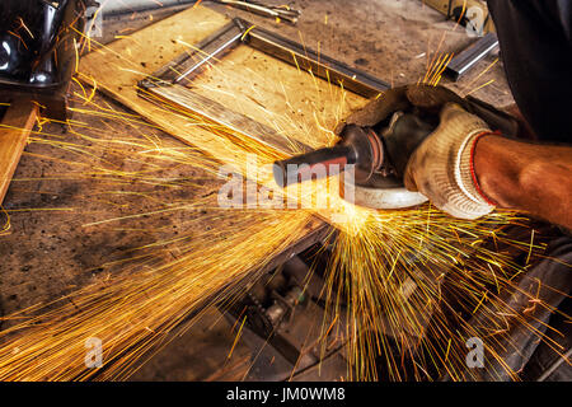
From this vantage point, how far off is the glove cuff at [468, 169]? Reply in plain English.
27.5in, roughly.

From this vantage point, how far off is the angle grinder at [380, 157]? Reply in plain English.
30.5in, roughly.

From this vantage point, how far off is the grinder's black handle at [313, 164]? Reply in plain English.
27.0in, roughly.

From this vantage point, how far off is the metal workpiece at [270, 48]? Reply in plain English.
44.3in, roughly.

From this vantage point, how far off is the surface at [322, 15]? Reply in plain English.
51.3in, roughly.

